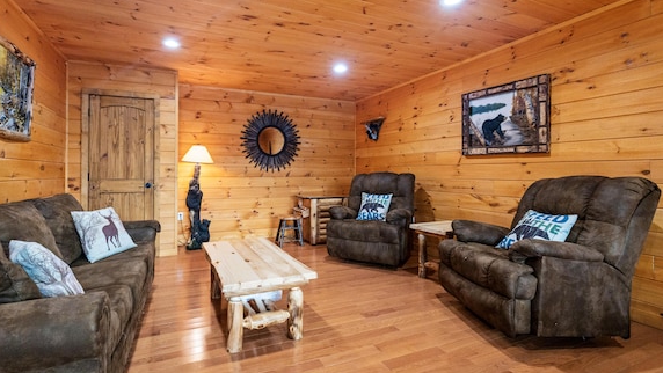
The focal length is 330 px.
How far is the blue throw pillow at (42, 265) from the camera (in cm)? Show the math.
Endpoints: (10, 241), (84, 292)
True size ≈ 41.2 cm
Size in pixels = sqrt((84 - 10)^2 + (292 - 241)^2) = 90 px
Depth = focal length * true size / size in pixels = 330 * 41.2 / 90 = 151.1 cm
